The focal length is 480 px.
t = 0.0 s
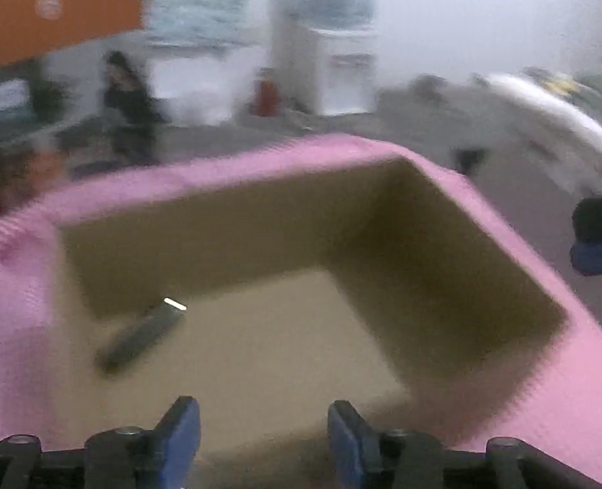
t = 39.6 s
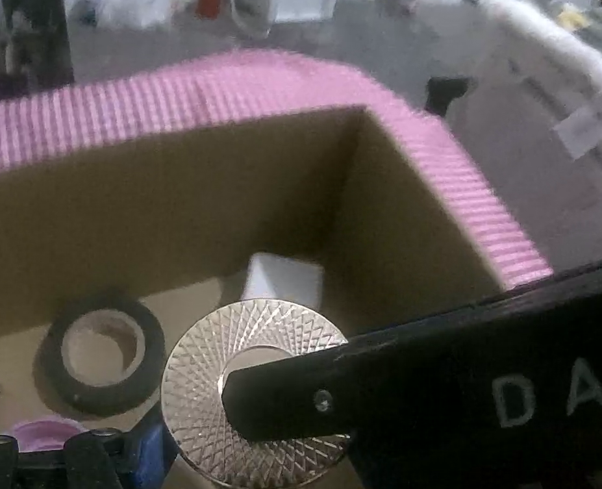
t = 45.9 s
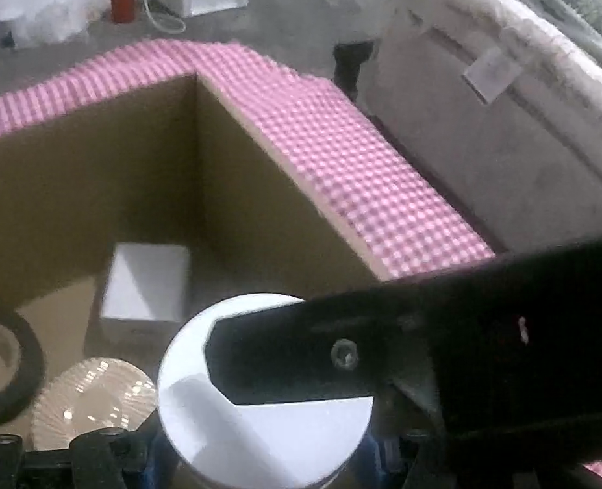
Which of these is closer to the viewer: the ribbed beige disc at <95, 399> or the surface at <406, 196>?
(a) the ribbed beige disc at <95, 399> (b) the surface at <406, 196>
(a) the ribbed beige disc at <95, 399>
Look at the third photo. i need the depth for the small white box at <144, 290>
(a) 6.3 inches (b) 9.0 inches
(b) 9.0 inches
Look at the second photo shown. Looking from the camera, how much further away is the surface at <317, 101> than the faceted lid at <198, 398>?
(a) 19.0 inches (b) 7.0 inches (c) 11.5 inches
(c) 11.5 inches
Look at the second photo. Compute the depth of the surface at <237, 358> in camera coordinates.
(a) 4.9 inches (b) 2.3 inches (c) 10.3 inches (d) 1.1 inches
(a) 4.9 inches
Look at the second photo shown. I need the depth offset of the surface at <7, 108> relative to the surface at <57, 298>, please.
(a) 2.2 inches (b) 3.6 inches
(b) 3.6 inches
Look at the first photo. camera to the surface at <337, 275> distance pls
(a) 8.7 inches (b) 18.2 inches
(b) 18.2 inches
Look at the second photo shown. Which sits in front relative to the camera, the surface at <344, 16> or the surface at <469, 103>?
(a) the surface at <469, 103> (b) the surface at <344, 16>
(a) the surface at <469, 103>
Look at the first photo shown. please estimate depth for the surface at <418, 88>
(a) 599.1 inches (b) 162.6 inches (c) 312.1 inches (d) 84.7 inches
(d) 84.7 inches
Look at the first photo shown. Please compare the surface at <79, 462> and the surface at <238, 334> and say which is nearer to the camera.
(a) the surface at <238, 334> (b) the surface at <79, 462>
(b) the surface at <79, 462>
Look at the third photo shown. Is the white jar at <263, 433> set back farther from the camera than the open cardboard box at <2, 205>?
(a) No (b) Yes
(a) No
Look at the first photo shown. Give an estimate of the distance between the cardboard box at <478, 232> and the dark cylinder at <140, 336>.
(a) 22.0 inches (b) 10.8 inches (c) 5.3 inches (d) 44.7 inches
(b) 10.8 inches
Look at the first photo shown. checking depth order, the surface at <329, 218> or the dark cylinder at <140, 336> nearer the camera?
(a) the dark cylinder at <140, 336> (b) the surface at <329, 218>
(a) the dark cylinder at <140, 336>
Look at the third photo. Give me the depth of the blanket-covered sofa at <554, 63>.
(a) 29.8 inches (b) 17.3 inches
(b) 17.3 inches
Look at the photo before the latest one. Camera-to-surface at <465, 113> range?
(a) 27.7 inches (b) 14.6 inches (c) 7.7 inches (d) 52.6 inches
(a) 27.7 inches
